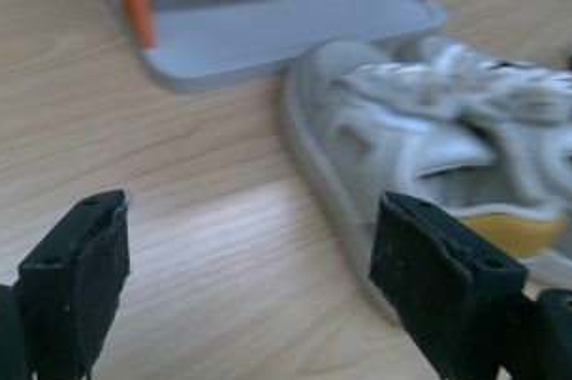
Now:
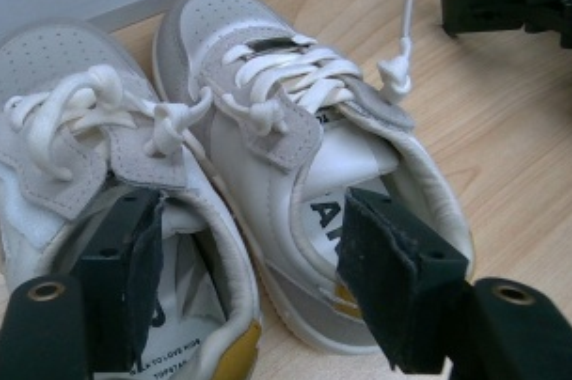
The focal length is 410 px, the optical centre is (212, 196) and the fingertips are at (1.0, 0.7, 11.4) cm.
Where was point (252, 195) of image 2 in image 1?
[518, 144]
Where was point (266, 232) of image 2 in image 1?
[531, 168]
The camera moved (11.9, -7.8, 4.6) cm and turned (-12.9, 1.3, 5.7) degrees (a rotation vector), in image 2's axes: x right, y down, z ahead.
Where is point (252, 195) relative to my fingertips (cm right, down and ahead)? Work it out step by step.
In image 1: (518, 144)
Lens distortion: small
With the camera's turn undone = (518, 144) rotated by (12.9, -1.3, -5.7) degrees = (511, 16)
Disparity in x = 511 - 252 = 259 px
Pixels from centre = 511 - 212 = 299 px
Depth = (focal length * move right - pixels from centre * move ahead) / disparity = (410 * 11.9 - 299 * 4.6) / 259 = (4879 - 1375.4) / 259 = 3503.6 / 259 = 13.5 cm
Right of the camera = (x - centre x) * depth / focal length = (252 - 212) * 13.5 / 410 = 1.3 cm
Down from the camera = (y - centre y) * depth / focal length = (195 - 196) * 13.5 / 410 = 0.0 cm
From the fingertips = (right, down, depth) - fingertips = (1.3, 0.0, 13.5) - (1.0, 0.7, 11.4) = (0.3, -0.7, 2.1) cm
Between the fingers? no
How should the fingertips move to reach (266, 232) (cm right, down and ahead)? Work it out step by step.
In image 1: (531, 168)
Lens distortion: small
With the camera's turn undone = (531, 168) rotated by (12.9, -1.3, -5.7) degrees = (523, 41)
Disparity in x = 523 - 266 = 257 px
Pixels from centre = 523 - 212 = 311 px
Depth = (focal length * move right - pixels from centre * move ahead) / disparity = (410 * 11.9 - 311 * 4.6) / 257 = (4879 - 1430.6) / 257 = 3448.4 / 257 = 13.4 cm
Right of the camera = (x - centre x) * depth / focal length = (266 - 212) * 13.4 / 410 = 1.8 cm
Down from the camera = (y - centre y) * depth / focal length = (232 - 196) * 13.4 / 410 = 1.2 cm
From the fingertips = (right, down, depth) - fingertips = (1.8, 1.2, 13.4) - (1.0, 0.7, 11.4) = (0.8, 0.5, 2.0) cm
Between the fingers? no
